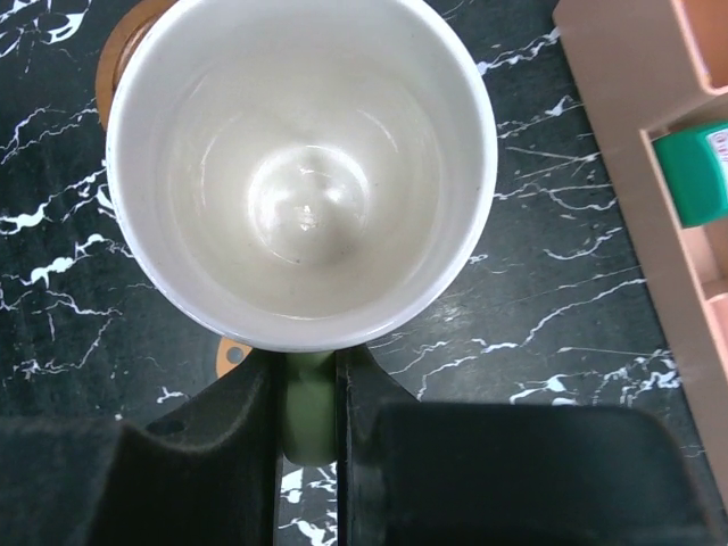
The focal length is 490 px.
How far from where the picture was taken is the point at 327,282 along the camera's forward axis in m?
0.130

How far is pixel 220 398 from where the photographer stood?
0.086 metres

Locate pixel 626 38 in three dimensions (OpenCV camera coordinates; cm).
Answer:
(11.0, -9.9, 21.2)

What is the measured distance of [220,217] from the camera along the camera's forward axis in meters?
0.125

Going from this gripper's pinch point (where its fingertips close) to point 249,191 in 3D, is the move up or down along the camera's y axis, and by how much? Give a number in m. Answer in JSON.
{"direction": "up", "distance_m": 0.041}

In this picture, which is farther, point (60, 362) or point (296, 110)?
point (60, 362)

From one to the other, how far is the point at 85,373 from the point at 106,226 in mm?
88

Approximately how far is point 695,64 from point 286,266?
0.534ft

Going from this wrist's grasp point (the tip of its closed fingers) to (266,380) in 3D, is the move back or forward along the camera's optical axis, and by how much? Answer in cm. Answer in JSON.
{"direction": "back", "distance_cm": 5.0}

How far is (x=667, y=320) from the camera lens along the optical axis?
257 millimetres

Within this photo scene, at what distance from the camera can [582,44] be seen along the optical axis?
0.247 metres

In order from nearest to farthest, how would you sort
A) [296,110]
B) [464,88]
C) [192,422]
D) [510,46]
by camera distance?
[192,422] → [464,88] → [296,110] → [510,46]

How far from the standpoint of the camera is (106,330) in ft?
0.925

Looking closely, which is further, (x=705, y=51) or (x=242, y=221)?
(x=705, y=51)

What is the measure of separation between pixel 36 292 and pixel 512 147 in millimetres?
287

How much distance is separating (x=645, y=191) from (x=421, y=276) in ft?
0.595

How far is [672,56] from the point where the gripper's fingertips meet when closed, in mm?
169

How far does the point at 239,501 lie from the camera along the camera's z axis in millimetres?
60

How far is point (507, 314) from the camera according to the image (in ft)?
0.884

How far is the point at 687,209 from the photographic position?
8.72 inches

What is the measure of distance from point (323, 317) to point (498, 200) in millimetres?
183

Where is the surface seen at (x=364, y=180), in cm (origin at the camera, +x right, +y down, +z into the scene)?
(0.0, -2.5, 13.6)

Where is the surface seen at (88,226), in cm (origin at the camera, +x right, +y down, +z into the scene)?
(-16.3, -2.7, 28.2)

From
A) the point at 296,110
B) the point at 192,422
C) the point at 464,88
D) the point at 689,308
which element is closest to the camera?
the point at 192,422

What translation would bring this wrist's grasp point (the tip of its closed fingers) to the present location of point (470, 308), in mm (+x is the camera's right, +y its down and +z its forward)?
(73, 0, 122)

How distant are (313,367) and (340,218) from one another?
0.142ft

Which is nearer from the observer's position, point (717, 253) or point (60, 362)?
point (717, 253)
